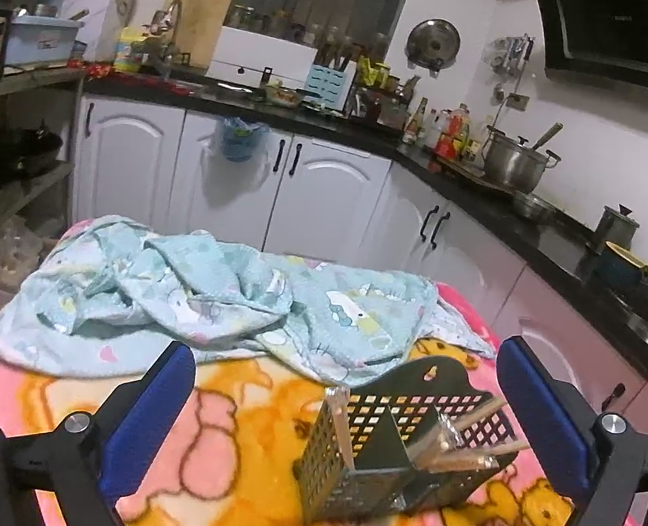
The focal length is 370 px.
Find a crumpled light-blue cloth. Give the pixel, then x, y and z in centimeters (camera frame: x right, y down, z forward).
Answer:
[197,297], at (-16.6, 4.5, 46.5)

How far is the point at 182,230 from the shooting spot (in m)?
1.414

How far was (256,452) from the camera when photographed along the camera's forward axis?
334 millimetres

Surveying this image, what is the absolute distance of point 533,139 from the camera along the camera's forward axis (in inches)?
54.59

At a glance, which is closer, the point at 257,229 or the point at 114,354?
the point at 114,354

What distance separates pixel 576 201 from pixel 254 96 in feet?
4.630

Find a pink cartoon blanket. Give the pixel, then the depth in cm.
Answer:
(233,452), 32.5 cm

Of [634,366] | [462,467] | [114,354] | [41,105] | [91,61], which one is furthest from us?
[91,61]

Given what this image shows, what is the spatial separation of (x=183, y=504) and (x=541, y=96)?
1.818 m

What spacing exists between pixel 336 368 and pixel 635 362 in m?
0.499

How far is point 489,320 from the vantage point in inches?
32.42

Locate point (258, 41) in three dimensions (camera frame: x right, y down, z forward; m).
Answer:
(-0.337, -1.084, 1.573)

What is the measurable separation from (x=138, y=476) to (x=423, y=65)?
2.093 m

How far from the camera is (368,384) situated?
0.289 metres

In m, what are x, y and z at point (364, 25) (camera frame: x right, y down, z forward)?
(0.206, -1.263, 1.680)

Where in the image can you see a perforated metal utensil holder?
(371,464)

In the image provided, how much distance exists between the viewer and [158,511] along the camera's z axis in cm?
24.1

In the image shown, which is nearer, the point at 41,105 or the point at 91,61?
the point at 41,105

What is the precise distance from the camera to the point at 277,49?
1.607 m

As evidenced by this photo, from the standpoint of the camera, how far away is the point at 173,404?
0.323 ft
